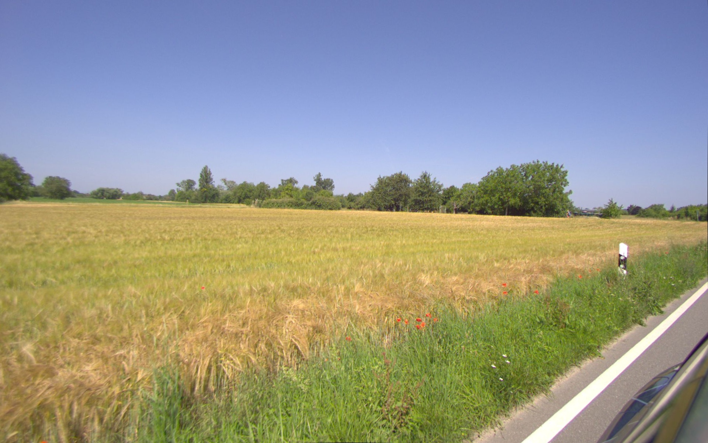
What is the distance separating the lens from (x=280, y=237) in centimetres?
1598

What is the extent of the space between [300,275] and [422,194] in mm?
69113

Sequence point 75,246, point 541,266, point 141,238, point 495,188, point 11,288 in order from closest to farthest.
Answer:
point 11,288, point 541,266, point 75,246, point 141,238, point 495,188

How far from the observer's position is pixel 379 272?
25.6ft

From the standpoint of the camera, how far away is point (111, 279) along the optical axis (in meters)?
7.43

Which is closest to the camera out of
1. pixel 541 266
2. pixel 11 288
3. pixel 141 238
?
pixel 11 288

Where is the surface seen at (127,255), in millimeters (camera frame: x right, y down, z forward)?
(-5912, 970, 9748)

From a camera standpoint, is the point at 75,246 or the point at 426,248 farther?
the point at 426,248

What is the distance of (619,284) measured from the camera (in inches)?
256

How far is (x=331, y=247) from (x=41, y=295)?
9109 millimetres

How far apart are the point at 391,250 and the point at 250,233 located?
7.53m

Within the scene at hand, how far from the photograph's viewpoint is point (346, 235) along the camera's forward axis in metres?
18.5

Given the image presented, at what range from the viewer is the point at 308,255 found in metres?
11.3

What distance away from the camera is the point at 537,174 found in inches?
2601

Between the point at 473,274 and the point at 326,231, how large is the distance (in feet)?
45.8

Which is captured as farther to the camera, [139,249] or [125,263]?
[139,249]

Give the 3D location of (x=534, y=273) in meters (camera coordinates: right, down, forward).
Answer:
(3.86, 1.12, 7.62)

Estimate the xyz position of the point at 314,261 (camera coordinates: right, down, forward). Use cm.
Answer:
(-104, 128, 1088)

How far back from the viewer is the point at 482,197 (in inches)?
2799

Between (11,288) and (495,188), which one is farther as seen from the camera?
(495,188)

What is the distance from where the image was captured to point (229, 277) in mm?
7979

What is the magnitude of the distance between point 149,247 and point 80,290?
6.22 metres

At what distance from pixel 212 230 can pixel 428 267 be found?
42.6 ft
